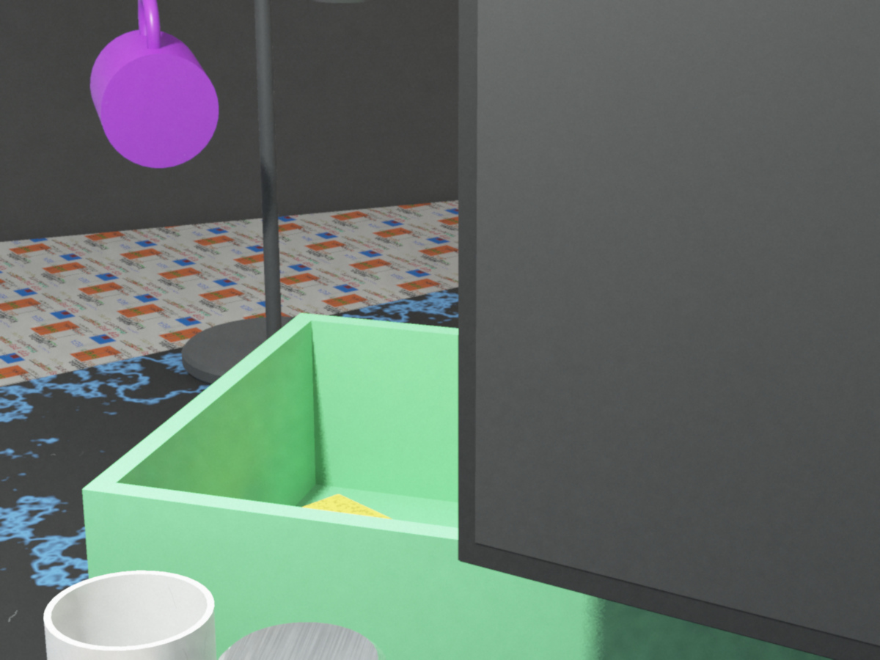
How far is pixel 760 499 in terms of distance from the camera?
68.8cm

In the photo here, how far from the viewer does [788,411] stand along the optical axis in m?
0.67

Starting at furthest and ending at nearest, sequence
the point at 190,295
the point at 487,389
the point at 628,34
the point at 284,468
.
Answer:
the point at 190,295, the point at 284,468, the point at 487,389, the point at 628,34

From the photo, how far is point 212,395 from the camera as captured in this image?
101.8cm

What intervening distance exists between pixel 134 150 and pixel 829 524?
0.70 m

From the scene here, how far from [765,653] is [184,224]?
11.150 ft

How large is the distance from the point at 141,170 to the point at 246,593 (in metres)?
3.24

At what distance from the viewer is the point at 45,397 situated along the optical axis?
4.435 feet

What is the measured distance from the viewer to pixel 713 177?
660 mm

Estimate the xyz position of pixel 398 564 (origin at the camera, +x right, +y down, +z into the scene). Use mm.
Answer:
(-20, 114, 850)

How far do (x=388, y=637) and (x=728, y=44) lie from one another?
36.4cm

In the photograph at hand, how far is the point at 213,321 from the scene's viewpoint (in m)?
3.43

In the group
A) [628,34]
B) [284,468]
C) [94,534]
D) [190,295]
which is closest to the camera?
[628,34]

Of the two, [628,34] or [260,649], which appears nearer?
[628,34]

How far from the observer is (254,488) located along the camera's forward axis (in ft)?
3.55

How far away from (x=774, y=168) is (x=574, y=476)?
0.530 ft

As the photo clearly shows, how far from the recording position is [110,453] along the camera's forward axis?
124.5 cm

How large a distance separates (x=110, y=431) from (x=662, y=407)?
0.67 m

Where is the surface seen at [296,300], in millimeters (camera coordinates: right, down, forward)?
(-291, -60, 3555)

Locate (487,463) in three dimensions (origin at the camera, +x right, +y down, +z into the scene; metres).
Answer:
(0.020, 0.057, 0.752)

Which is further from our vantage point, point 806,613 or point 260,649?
point 260,649

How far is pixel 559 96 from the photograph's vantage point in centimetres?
68.4
